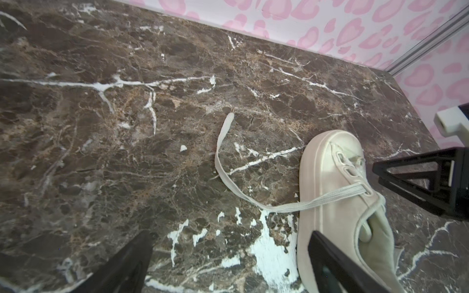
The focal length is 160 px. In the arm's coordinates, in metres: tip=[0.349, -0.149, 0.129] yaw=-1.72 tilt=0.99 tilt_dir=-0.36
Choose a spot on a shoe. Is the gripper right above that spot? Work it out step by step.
Shoe: pixel (335, 190)
Spot straight below the gripper: (194, 240)
Offset right in the picture: about 0.166 m
Offset up in the picture: about 0.053 m
Picture right, in the arm's axes = (cos(yaw), sin(yaw)) = (cos(-1.72), sin(-1.72)) = (-0.149, -0.989)
Picture up, in the arm's axes = (-sin(yaw), cos(yaw)) = (0.989, -0.149)
Move = offset right * picture right + offset up * picture up = 0.166 * (-0.149, -0.989) + 0.053 * (0.989, -0.149) = (0.028, -0.172) m
Target = tip + move = (0.349, -0.149) + (0.028, -0.172) = (0.377, -0.321) m
Length of the move = sqrt(0.028^2 + (-0.172)^2) = 0.174 m
Lined up (within 0.02 m)? 0.174 >= 0.02, so no
